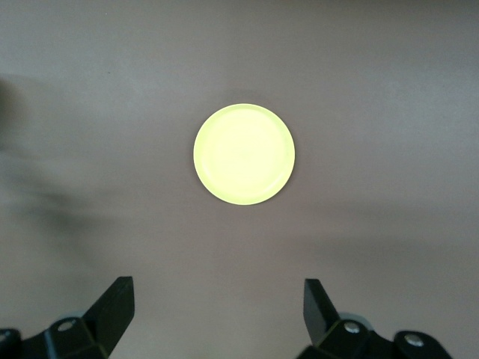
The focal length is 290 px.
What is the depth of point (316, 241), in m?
0.569
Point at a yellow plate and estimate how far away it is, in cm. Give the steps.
Position in the image: (243, 154)
Endpoints: (198, 131), (289, 177)
Span in pixels = √((289 − 198)² + (177 − 131)²) = 102 px
Physical span ≈ 18.7 cm
Depth = focal length × physical span ÷ span in pixels = 290 × 18.7 ÷ 102 = 53.2 cm
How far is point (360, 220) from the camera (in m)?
0.557
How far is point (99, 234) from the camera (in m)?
0.591
